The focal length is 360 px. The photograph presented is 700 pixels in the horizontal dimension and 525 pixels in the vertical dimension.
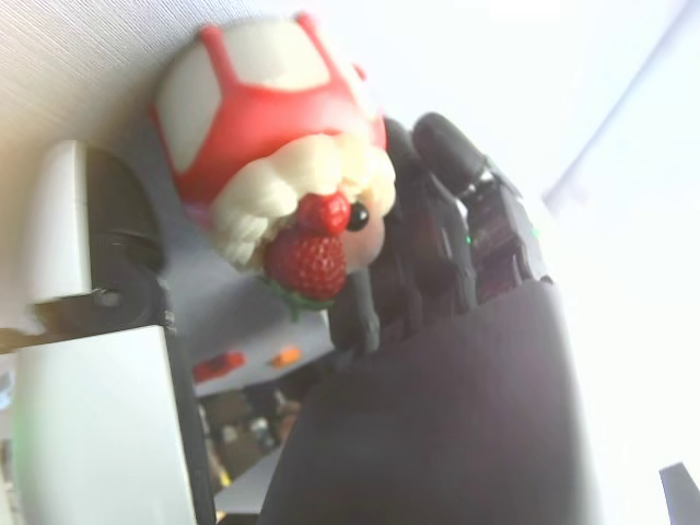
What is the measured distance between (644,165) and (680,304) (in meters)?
0.154

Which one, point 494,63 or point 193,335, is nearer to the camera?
point 494,63

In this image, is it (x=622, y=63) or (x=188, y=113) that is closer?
(x=188, y=113)

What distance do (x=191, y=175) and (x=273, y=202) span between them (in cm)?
2.2

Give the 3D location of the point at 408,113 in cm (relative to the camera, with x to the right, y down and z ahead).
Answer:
(1.5, -7.4, 16.0)

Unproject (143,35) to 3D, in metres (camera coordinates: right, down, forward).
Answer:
(-0.053, -0.056, 0.082)

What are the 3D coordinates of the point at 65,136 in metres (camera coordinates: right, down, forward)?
(-0.083, -0.038, 0.095)

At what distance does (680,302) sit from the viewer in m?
0.347

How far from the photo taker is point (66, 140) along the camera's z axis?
9.6cm

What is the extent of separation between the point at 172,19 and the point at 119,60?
0.64 inches

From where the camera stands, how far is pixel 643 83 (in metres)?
0.242

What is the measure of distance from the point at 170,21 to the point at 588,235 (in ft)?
1.405

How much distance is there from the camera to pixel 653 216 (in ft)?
1.030

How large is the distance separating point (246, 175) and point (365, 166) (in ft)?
0.094

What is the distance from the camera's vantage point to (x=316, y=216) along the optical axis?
0.089 metres

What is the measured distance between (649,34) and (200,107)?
0.247 metres

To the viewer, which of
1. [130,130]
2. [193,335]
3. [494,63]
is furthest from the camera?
[193,335]

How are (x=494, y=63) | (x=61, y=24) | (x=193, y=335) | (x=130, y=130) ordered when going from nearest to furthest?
(x=61, y=24) < (x=130, y=130) < (x=494, y=63) < (x=193, y=335)

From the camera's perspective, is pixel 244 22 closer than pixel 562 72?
Yes

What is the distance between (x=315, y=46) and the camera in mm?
92

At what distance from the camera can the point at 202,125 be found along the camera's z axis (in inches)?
3.30

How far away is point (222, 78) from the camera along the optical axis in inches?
3.26

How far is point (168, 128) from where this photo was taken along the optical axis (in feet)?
0.295
